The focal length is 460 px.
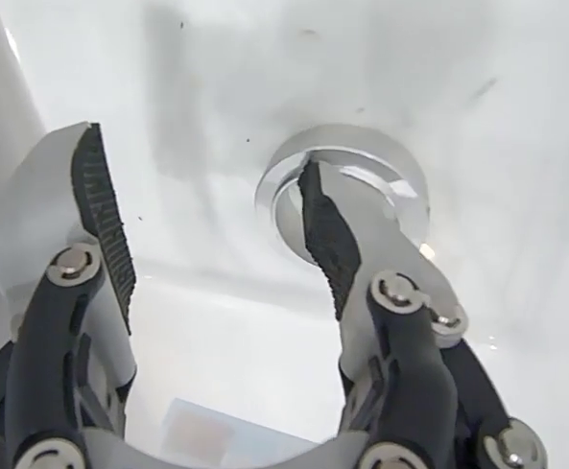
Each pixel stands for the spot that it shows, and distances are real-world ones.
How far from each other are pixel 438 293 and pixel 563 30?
65mm

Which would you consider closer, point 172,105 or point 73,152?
point 73,152

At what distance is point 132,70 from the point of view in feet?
0.44

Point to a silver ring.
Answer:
[365, 142]

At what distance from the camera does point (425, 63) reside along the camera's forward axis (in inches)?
4.54

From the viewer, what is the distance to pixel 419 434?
0.07 m

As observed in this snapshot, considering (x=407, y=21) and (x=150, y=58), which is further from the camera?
(x=150, y=58)

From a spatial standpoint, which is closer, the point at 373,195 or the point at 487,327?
the point at 373,195

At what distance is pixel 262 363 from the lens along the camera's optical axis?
0.22 metres

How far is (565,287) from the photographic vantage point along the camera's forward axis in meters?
0.15

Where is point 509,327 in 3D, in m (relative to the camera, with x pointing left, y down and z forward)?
(-0.074, 0.030, 0.167)

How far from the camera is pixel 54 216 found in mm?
98

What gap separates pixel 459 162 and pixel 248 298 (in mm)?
99

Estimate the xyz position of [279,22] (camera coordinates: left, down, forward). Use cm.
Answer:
(0.1, -5.5, 11.6)

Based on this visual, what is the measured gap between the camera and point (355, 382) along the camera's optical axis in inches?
3.83

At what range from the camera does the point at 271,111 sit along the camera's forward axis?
133 millimetres

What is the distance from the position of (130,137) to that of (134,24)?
41 millimetres

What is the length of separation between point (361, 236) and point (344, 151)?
2.8cm
